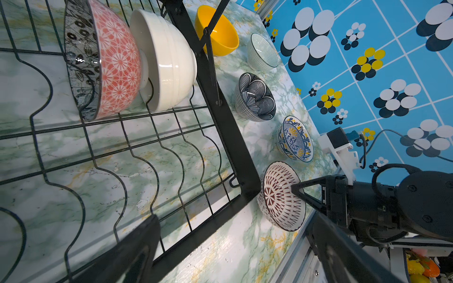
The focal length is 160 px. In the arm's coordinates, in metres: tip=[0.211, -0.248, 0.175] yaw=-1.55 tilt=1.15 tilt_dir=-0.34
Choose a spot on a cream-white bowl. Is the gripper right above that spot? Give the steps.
Cream-white bowl: pixel (162, 42)
Going straight down, the gripper lands at: (158, 231)
Error right in the image ≈ -0.067 m, after correcting for the viewing angle (in raw pixels, the point is right of the landing spot)
Error up in the image ≈ 0.161 m
Image right, in the arm's axes = (cos(yaw), sin(yaw)) = (cos(-1.55), sin(-1.55)) = (0.021, -1.000)
Image up, in the arm's axes = (-sin(yaw), cos(yaw)) = (1.000, 0.021)
Move = error right × image right + error up × image up = -0.067 × (0.021, -1.000) + 0.161 × (1.000, 0.021) = (0.160, 0.070) m
Target = tip + move = (0.211, -0.248) + (0.160, 0.070) = (0.371, -0.178) m
Length of the move = √(0.160² + 0.070²) = 0.175 m
Lined up (within 0.02 m)? 0.175 ≥ 0.02, so no
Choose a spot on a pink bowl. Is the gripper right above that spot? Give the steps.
Pink bowl: pixel (101, 50)
Going straight down, the gripper lands at: (158, 231)
Error right in the image ≈ -0.106 m
Error up in the image ≈ 0.118 m
Image right, in the arm's axes = (cos(yaw), sin(yaw)) = (cos(-1.55), sin(-1.55)) = (0.021, -1.000)
Image up, in the arm's axes = (-sin(yaw), cos(yaw)) = (1.000, 0.021)
Move = error right × image right + error up × image up = -0.106 × (0.021, -1.000) + 0.118 × (1.000, 0.021) = (0.116, 0.108) m
Target = tip + move = (0.211, -0.248) + (0.116, 0.108) = (0.327, -0.140) m
Length of the move = √(0.116² + 0.108²) = 0.158 m
Lined up (within 0.02 m)? 0.158 ≥ 0.02, so no
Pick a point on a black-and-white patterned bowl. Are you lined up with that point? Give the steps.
Black-and-white patterned bowl: pixel (255, 101)
Going straight down, the gripper lands at: (158, 231)
Error right in the image ≈ 0.163 m
Error up in the image ≈ 0.267 m
Image right, in the arm's axes = (cos(yaw), sin(yaw)) = (cos(-1.55), sin(-1.55)) = (0.021, -1.000)
Image up, in the arm's axes = (-sin(yaw), cos(yaw)) = (1.000, 0.021)
Move = error right × image right + error up × image up = 0.163 × (0.021, -1.000) + 0.267 × (1.000, 0.021) = (0.270, -0.157) m
Target = tip + move = (0.211, -0.248) + (0.270, -0.157) = (0.481, -0.405) m
Length of the move = √(0.270² + (-0.157)²) = 0.312 m
Lined up (within 0.02 m)? 0.312 ≥ 0.02, so no
